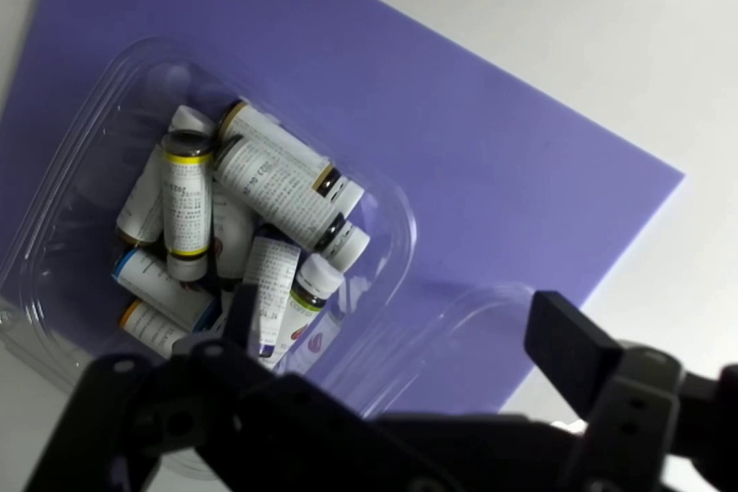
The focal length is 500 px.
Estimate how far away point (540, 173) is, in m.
0.244
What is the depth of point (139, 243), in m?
0.270
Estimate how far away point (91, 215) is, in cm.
30.0
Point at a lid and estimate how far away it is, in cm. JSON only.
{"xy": [320, 279], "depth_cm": 25.4}
